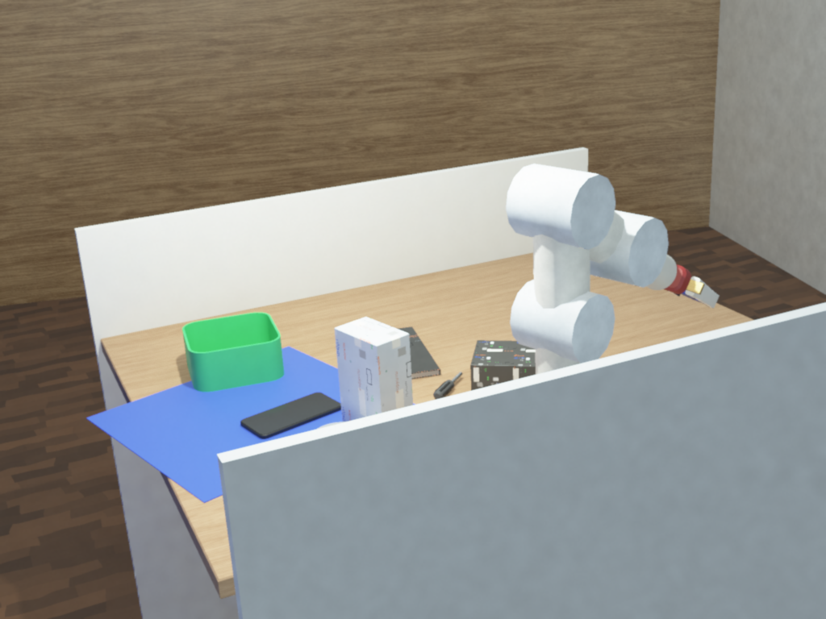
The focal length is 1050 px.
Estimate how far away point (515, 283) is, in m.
2.196
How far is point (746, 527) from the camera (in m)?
1.380
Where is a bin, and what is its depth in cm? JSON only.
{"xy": [233, 360], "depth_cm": 176.0}
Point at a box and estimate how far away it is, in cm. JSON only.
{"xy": [373, 368], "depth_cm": 150.9}
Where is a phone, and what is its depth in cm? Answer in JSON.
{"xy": [290, 415], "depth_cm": 164.9}
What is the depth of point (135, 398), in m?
1.761
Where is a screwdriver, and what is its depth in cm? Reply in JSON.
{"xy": [446, 387], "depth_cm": 170.4}
